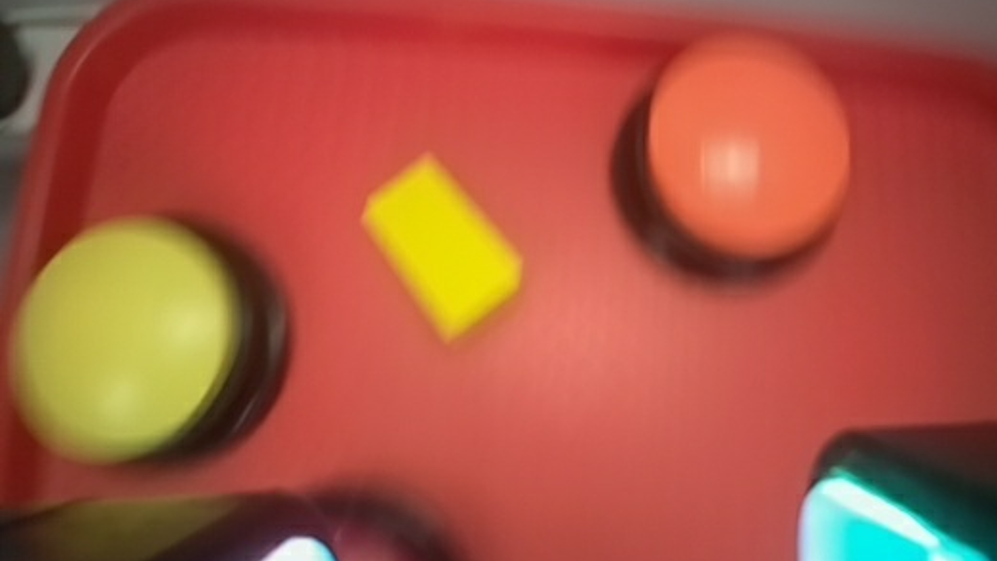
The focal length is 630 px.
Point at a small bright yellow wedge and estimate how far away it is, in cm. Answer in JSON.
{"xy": [443, 246], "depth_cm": 22.5}
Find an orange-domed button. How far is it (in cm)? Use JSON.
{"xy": [749, 144], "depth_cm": 21.3}
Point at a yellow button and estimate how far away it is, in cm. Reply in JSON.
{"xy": [119, 339], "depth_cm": 18.9}
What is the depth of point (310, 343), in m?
0.225
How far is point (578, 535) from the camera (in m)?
0.223
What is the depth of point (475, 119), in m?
0.243
